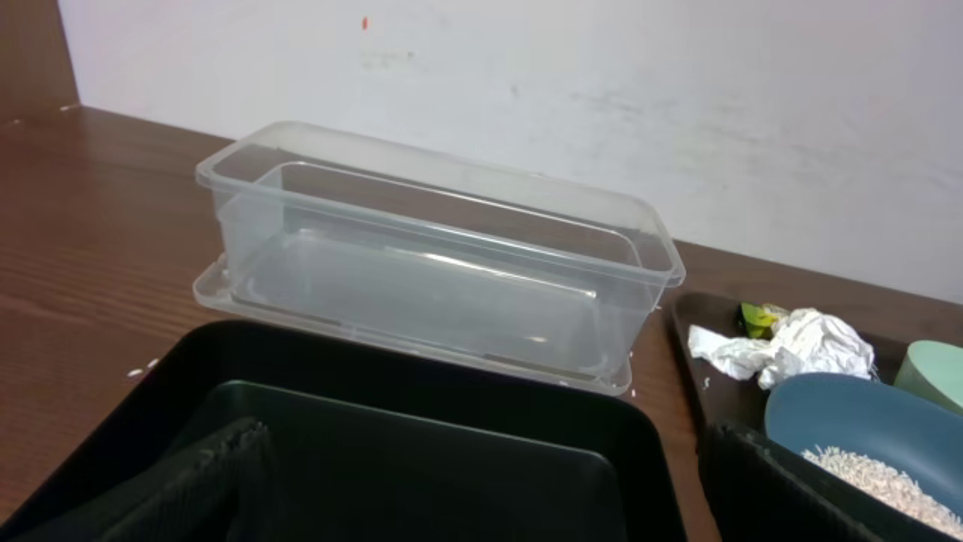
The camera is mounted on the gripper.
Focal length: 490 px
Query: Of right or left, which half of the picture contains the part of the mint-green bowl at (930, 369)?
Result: Right.
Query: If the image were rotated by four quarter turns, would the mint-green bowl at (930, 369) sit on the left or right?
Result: Right.
